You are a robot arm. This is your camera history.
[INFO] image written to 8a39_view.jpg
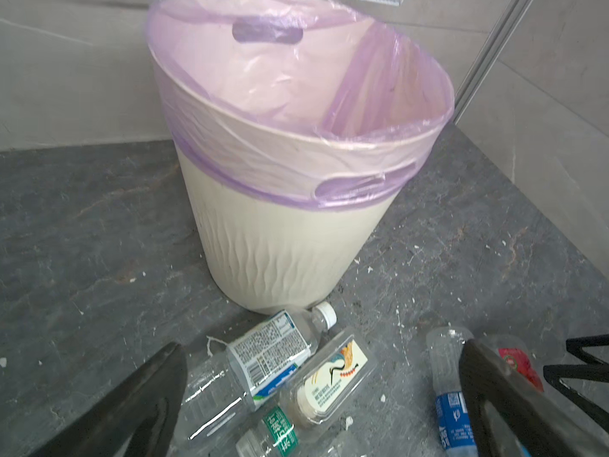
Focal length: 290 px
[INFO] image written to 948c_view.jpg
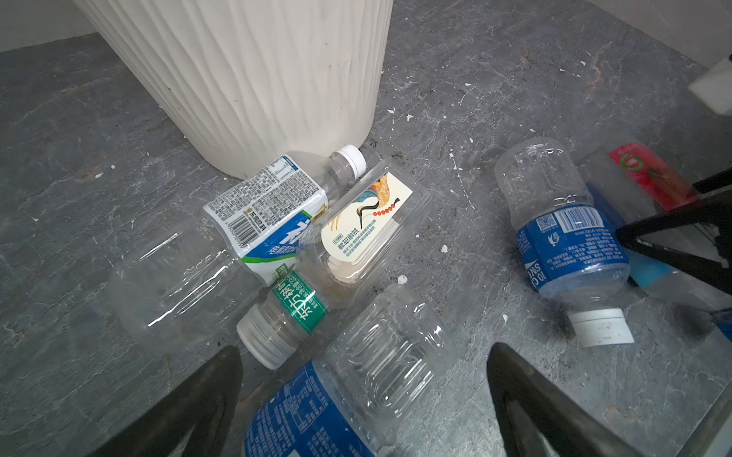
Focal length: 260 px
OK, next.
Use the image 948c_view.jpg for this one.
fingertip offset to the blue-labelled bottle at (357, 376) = 0.4cm to the left / 5.0cm down / 2.8cm forward.
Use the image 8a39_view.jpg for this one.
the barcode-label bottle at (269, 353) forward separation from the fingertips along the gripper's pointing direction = 14.2cm.
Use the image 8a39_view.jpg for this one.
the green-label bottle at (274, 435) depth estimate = 27.5cm.
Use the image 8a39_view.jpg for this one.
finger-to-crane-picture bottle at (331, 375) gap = 25.0cm.
